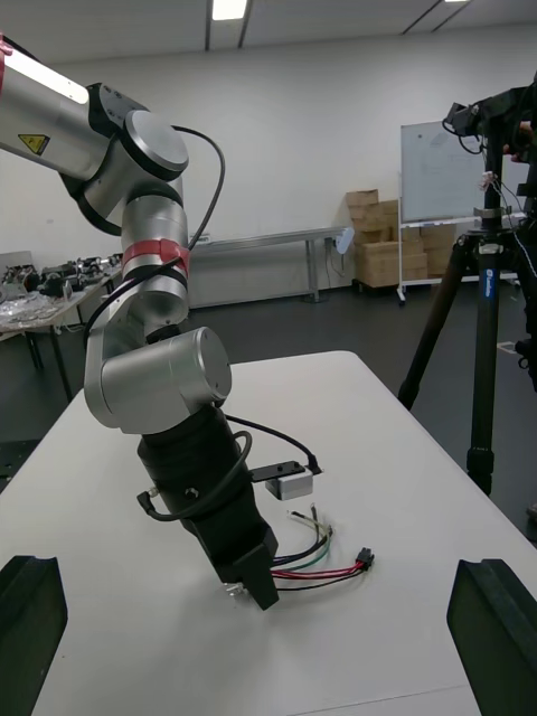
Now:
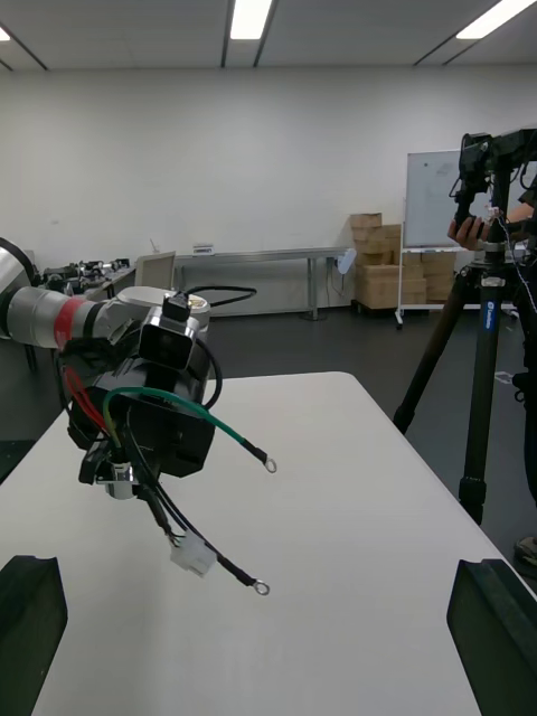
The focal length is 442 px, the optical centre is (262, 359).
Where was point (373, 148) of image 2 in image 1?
[365, 123]
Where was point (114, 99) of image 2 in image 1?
hidden
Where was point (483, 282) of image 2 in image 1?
[481, 250]
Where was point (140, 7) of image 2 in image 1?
out of view
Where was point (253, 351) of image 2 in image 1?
[256, 337]
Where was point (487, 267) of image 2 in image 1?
[484, 235]
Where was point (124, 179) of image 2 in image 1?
hidden
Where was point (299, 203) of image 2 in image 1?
[293, 184]
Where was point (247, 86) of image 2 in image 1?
[233, 68]
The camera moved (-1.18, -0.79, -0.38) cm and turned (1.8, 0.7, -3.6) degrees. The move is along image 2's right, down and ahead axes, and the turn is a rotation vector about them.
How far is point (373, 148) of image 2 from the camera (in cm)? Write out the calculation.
Match in image 1: (365, 123)
Lens distortion: small
Without the rotation = (365, 123) rotated by (-1.8, -0.7, 3.6) degrees = (372, 148)
Shift in x = 372 − 373 = -1 px, too small to triangulate
Depth by eye ≈ 485.9 cm
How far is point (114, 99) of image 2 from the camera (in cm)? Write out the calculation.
Match in image 1: hidden, so can't triangulate
Depth by eye ≈ 459.1 cm
